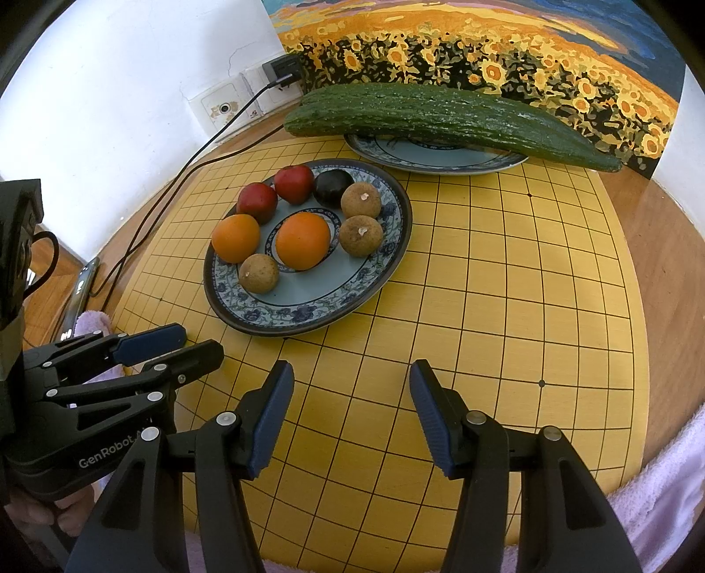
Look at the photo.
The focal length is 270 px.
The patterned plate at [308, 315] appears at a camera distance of 0.14 m.
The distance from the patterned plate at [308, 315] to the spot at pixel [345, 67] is 0.33 m.
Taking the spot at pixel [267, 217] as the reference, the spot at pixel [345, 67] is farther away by 0.07 m.
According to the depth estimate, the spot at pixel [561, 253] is 0.13 m from the camera.
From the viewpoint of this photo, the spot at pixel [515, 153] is 0.16 m away.
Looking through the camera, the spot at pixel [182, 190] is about 0.29 m away.
